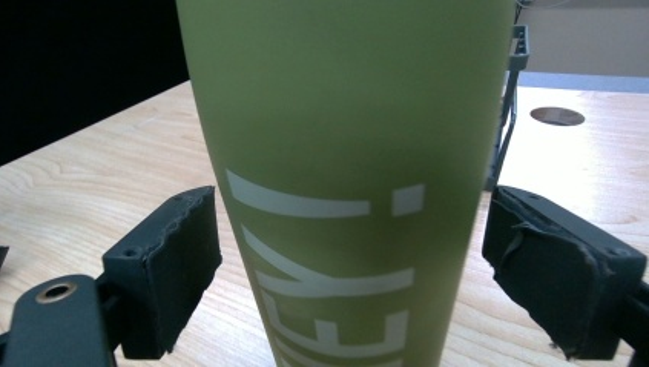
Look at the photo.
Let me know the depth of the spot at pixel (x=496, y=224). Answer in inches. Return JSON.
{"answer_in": 3.4}

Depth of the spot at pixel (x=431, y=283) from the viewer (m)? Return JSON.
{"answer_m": 0.066}

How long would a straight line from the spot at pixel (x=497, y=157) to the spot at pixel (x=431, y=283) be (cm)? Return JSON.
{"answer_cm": 22.1}

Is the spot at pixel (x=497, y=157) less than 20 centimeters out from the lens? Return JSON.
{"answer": false}

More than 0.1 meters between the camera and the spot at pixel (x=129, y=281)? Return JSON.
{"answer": false}

